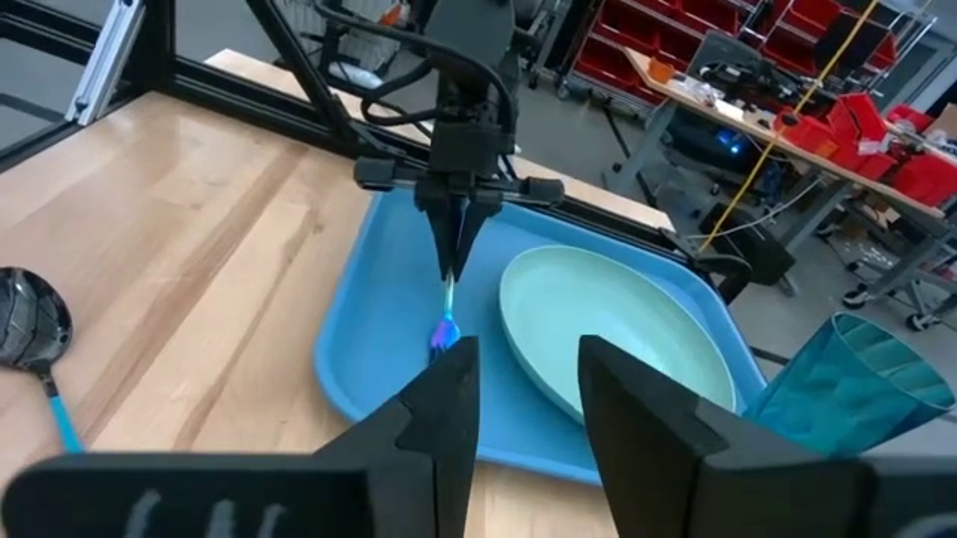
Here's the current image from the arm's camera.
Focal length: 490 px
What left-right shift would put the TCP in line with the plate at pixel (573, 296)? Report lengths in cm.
8.7 centimeters right
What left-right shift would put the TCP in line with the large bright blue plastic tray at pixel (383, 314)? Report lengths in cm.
9.1 centimeters left
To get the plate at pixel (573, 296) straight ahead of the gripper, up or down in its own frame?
down
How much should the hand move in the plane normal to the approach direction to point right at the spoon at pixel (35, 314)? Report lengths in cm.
26.1 centimeters left; 6.2 centimeters down
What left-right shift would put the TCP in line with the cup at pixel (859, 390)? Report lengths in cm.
25.1 centimeters right
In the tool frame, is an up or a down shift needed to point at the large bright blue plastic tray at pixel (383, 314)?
down
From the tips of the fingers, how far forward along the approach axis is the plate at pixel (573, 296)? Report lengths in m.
about 0.377 meters
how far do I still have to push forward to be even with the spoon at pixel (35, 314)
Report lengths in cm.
about 14.8 centimeters
